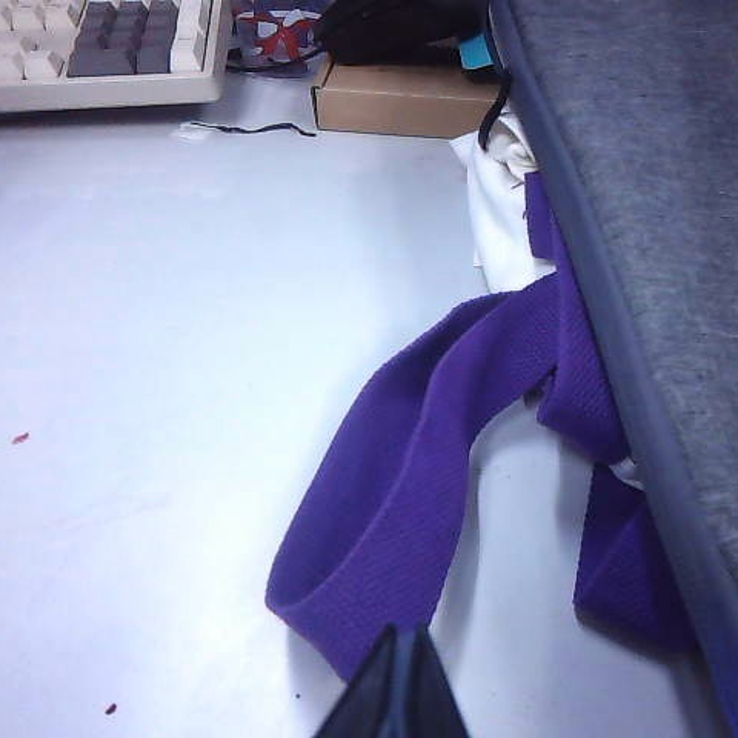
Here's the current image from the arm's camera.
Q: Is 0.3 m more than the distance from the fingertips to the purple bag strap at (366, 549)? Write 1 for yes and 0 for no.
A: 1
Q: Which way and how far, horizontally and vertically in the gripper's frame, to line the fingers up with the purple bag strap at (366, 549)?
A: 2.1 cm left; 6.3 cm down
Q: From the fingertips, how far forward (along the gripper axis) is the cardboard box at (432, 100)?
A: about 40.7 cm
